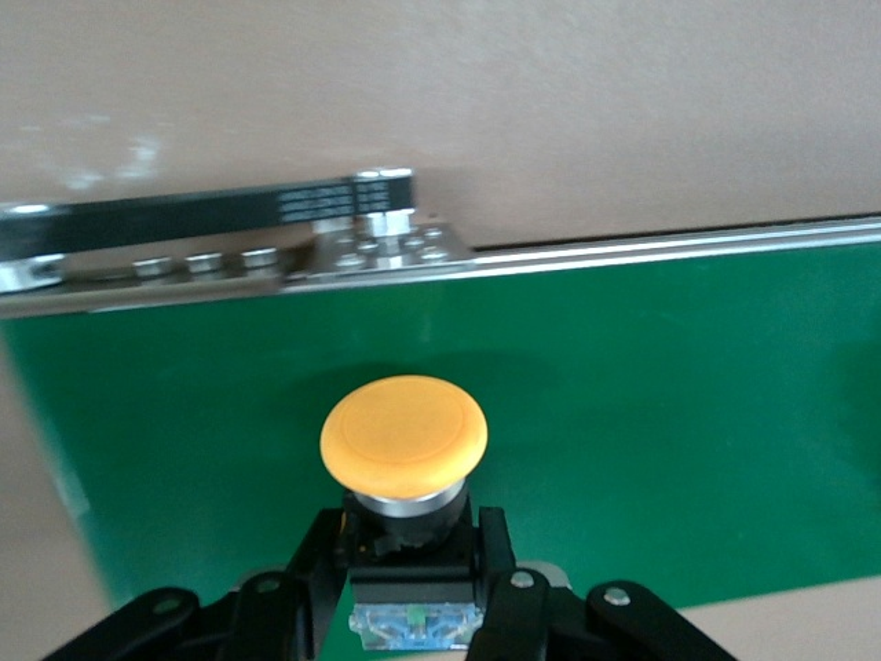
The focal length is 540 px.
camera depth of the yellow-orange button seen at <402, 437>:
12 cm
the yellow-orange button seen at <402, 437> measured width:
4 cm
